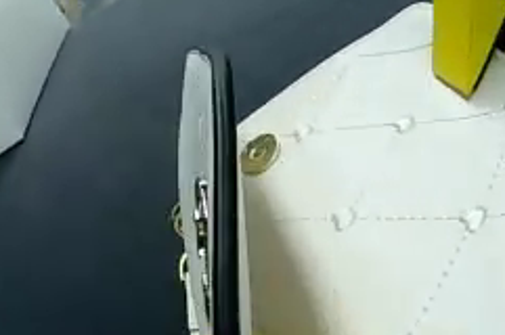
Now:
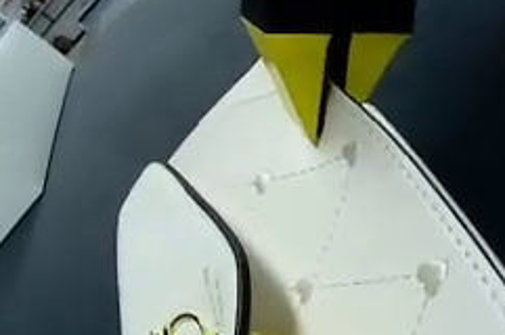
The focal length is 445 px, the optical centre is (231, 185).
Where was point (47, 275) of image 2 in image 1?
[19, 223]
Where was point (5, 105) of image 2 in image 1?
[2, 40]
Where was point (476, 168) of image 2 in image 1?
out of view
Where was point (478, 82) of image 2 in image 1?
out of view
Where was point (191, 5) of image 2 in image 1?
out of view
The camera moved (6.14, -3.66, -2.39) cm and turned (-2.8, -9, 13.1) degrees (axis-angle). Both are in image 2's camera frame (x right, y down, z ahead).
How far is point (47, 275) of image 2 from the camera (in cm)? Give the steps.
Same point in image 1: (19, 223)
Lens distortion: too large to triangulate
Estimated depth: about 38.1 cm
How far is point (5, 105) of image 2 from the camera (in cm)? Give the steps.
Same point in image 1: (2, 40)
Lens distortion: too large to triangulate
Estimated depth: about 53.8 cm
